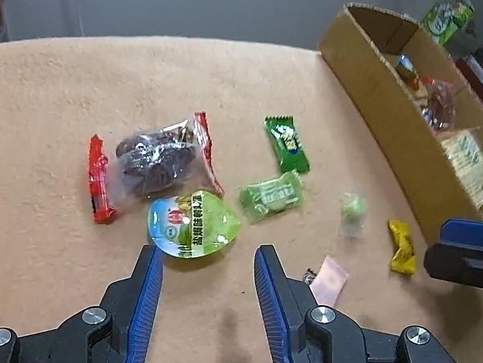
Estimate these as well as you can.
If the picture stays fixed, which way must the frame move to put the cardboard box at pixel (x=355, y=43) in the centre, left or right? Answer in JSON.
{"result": "right"}
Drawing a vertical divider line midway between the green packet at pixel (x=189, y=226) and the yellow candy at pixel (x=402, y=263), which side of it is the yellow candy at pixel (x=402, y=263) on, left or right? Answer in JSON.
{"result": "right"}
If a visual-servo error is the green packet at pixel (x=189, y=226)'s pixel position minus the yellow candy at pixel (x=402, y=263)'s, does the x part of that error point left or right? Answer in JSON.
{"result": "left"}
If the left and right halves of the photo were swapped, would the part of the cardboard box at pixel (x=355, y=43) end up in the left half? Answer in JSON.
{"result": "yes"}
